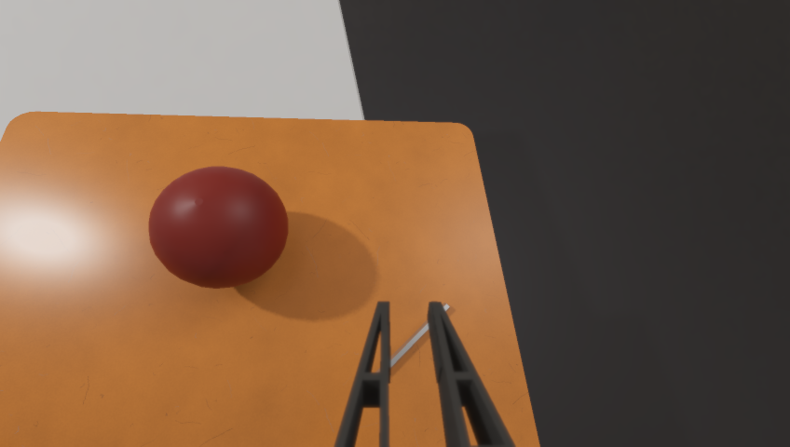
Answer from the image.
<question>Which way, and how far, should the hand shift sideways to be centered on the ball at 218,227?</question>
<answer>0.084 metres to the left</answer>
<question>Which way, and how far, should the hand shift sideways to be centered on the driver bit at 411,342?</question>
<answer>0.007 metres to the right</answer>
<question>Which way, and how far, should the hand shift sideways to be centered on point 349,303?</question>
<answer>0.032 metres to the left</answer>
